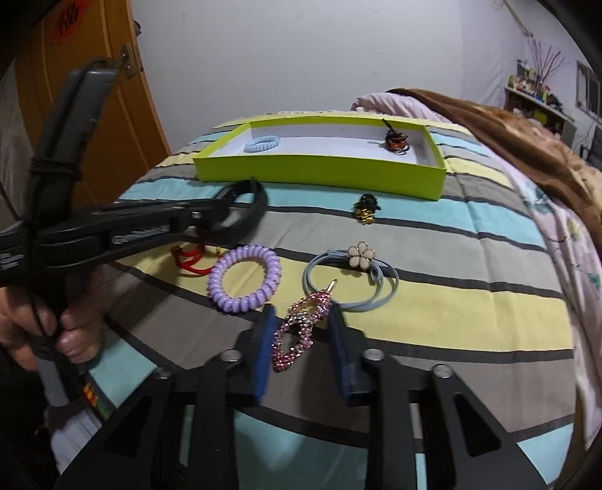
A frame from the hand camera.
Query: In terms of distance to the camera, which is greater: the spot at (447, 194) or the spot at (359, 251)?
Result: Probably the spot at (447, 194).
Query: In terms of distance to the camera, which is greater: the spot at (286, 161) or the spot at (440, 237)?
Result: Probably the spot at (286, 161).
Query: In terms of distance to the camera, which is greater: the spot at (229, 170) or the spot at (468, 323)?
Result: Probably the spot at (229, 170).
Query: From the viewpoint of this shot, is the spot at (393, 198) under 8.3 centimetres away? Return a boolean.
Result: False
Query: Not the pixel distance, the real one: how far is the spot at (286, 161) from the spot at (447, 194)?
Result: approx 16.3 centimetres
